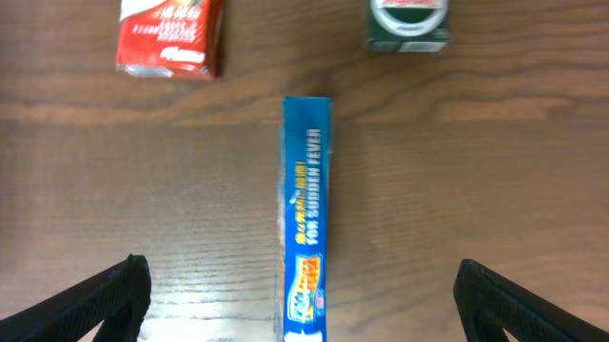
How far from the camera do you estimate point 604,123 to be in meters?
0.267

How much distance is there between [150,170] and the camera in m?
0.260

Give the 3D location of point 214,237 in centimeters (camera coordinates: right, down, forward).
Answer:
(-7.3, 5.7, 26.0)

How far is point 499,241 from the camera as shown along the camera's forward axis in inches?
10.38

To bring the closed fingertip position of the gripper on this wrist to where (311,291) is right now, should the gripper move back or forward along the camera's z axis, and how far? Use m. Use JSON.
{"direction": "forward", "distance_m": 0.062}

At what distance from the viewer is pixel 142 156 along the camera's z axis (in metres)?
0.260

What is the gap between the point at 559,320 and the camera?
60mm

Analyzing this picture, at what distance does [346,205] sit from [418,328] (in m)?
0.121

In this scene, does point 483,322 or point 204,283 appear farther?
point 204,283

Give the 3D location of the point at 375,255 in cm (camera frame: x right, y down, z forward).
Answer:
(6.2, 7.3, 26.2)

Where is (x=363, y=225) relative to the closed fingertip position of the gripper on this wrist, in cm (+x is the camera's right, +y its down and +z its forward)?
(5.3, 1.3, 16.7)

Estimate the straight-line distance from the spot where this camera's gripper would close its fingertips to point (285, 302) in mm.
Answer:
71

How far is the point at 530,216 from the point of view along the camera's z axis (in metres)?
0.265

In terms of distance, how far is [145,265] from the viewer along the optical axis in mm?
95

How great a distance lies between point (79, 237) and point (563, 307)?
417mm

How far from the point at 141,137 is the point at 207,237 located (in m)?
0.102

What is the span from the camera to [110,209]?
0.258 meters

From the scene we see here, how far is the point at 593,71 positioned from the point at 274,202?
0.984 feet

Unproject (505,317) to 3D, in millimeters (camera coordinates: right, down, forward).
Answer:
(49, 35, 73)

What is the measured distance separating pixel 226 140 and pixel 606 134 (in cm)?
32.9

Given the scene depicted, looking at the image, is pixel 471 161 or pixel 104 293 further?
pixel 471 161

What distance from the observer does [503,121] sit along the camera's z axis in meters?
0.266

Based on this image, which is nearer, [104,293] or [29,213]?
[104,293]

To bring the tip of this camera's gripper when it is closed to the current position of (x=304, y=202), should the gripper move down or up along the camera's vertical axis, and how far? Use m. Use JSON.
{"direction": "up", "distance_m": 0.018}

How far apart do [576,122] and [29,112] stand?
0.469m
